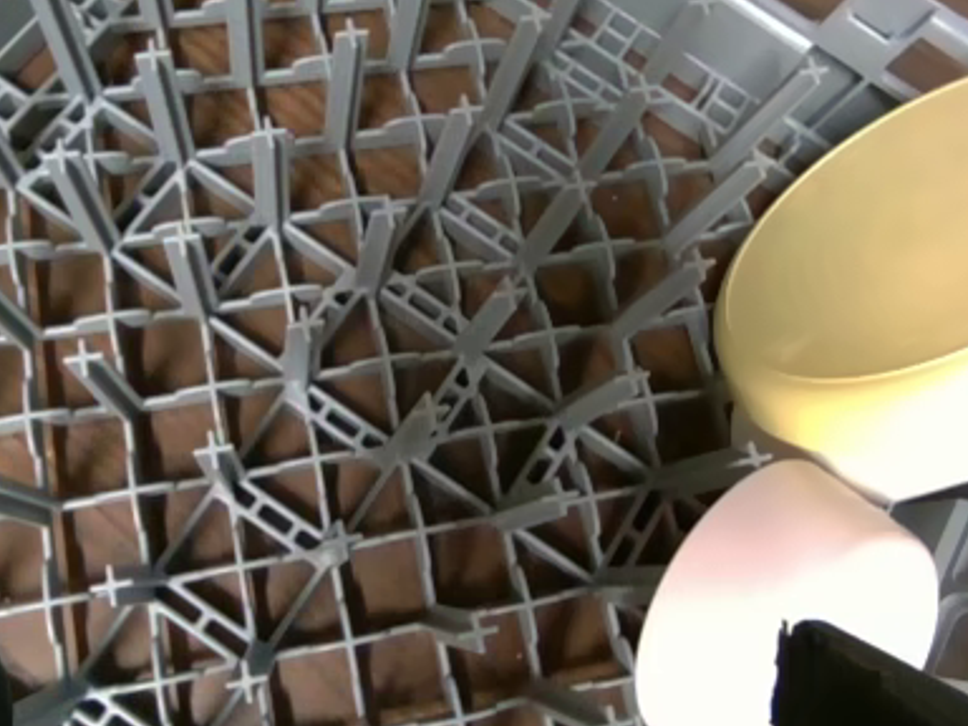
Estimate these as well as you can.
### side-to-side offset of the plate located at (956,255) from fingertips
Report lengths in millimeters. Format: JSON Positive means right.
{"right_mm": 194}

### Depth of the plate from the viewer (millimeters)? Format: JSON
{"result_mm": 273}

